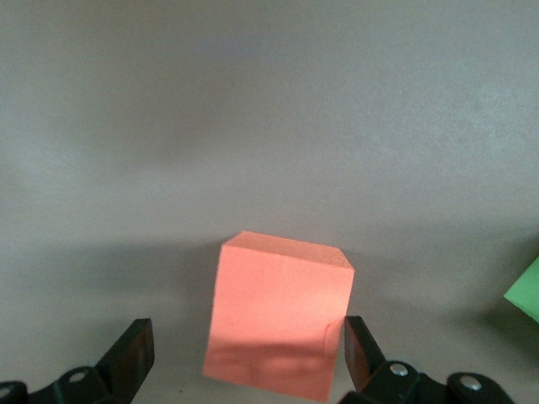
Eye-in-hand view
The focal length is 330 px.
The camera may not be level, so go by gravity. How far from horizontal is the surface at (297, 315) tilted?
roughly 2 deg
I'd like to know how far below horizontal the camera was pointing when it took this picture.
roughly 84 deg
